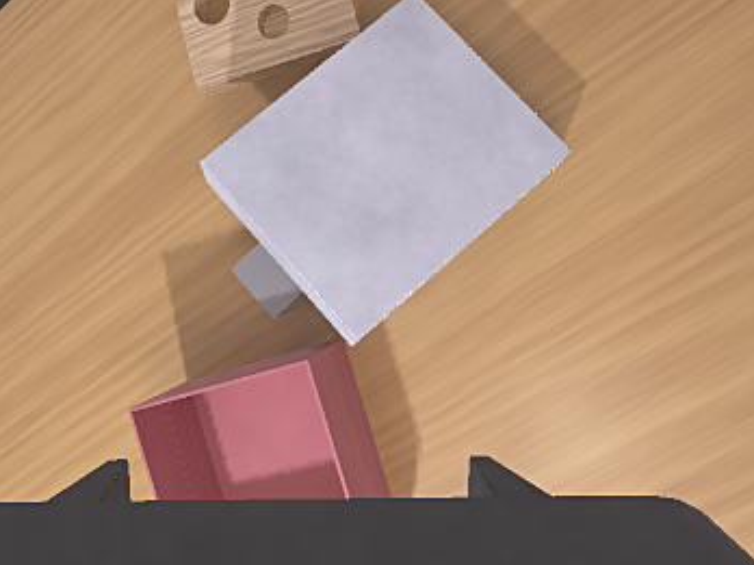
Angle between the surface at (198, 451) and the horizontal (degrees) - 88 deg
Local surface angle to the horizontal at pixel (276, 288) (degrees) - 0 deg
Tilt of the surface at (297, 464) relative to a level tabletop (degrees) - 0 deg
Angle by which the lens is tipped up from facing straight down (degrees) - 12 deg
